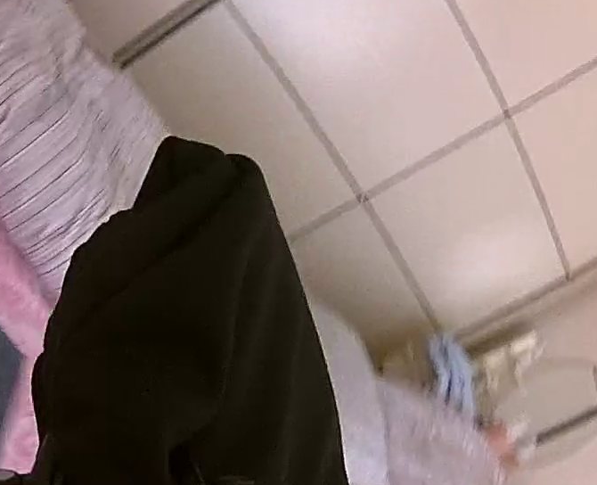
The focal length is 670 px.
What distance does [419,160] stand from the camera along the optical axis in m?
2.334

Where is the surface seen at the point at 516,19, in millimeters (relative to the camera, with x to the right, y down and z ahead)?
(760, -734, 2082)

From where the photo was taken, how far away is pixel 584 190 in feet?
8.062

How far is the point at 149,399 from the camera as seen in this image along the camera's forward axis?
0.369 feet

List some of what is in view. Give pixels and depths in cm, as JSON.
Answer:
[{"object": "ribbed lilac quilt", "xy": [8, 76], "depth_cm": 76.4}, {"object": "black garment", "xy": [176, 325], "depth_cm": 12.4}]

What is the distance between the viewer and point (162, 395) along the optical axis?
4.50 inches

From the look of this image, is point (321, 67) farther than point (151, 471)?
Yes

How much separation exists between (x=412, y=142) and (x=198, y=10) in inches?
33.20

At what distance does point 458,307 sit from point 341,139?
893mm

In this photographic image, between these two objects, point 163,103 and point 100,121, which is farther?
point 163,103

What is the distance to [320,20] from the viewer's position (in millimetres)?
2046

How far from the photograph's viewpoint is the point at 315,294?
2608mm

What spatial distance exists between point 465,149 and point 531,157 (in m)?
0.272

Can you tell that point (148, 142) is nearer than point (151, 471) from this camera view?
No

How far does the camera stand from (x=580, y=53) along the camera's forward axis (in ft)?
7.089

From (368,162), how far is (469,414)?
957mm

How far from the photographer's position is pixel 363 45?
2.105 m

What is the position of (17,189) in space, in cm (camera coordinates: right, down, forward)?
(-34.3, -6.9, 77.5)
